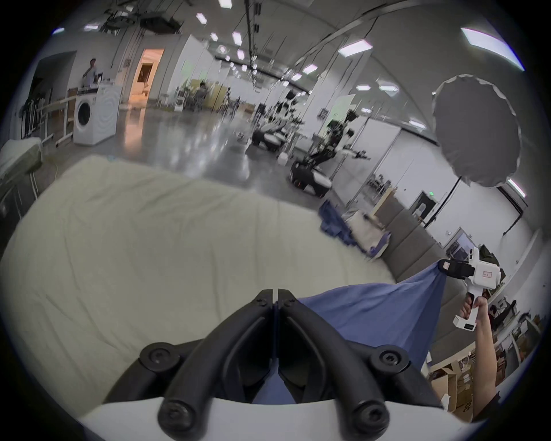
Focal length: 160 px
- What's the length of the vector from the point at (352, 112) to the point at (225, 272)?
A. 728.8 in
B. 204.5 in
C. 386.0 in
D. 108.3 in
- D
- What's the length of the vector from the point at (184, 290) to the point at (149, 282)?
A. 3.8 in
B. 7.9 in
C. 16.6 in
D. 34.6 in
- A
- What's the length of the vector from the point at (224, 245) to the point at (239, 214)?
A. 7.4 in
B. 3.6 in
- A
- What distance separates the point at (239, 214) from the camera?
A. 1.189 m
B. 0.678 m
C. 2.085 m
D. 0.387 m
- B
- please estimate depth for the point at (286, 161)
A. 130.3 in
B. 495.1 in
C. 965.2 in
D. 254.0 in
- A
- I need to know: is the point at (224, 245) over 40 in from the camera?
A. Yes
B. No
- B
